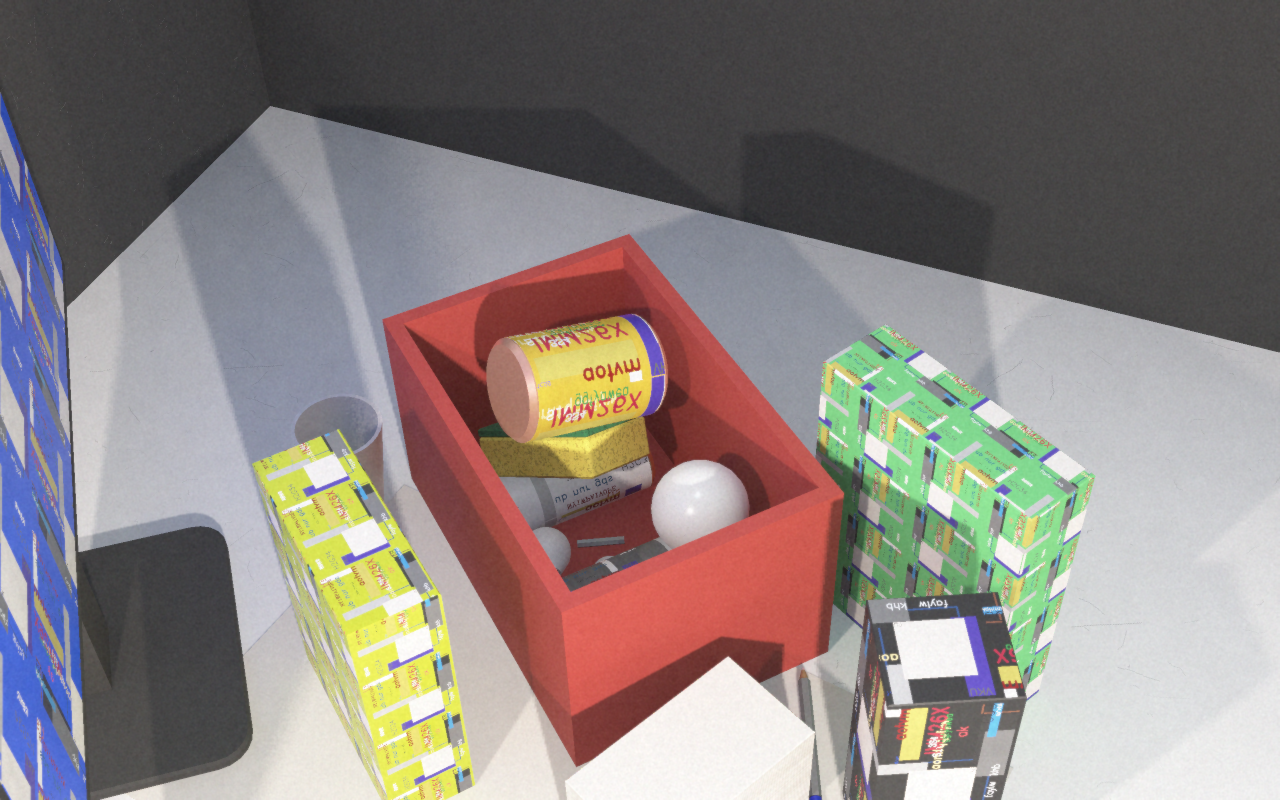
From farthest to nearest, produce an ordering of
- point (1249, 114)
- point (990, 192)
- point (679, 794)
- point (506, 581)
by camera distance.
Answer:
point (990, 192), point (1249, 114), point (506, 581), point (679, 794)

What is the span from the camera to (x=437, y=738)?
101.1cm

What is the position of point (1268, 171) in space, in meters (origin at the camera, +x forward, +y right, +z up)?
(1.239, 0.488, 0.177)

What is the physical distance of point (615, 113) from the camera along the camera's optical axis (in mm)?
1463

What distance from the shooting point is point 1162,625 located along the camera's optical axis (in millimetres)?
1149

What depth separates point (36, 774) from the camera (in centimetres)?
80.3

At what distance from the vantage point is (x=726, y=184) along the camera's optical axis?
1.467 m

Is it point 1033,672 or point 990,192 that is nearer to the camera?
point 1033,672

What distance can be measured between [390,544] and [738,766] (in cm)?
25.1

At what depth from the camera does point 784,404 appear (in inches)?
51.86

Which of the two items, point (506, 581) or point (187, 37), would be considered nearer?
point (506, 581)

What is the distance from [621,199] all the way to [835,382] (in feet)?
1.773

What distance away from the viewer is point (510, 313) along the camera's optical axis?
1188mm

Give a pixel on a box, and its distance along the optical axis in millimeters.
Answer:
(368, 619), 911 millimeters

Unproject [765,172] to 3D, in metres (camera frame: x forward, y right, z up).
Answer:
(1.439, 0.113, 0.205)

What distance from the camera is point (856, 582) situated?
3.697ft

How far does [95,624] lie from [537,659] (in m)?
0.313

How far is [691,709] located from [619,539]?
226mm
